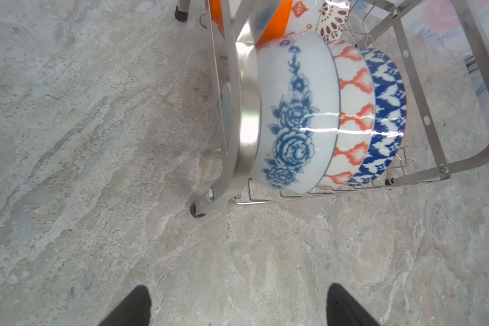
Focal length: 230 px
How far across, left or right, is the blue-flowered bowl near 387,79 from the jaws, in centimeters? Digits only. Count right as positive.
10.7

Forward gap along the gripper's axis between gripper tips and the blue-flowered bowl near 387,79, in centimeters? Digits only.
10.9

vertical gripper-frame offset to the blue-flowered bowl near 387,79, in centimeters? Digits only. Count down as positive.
-6.4

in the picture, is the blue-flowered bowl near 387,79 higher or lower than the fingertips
higher

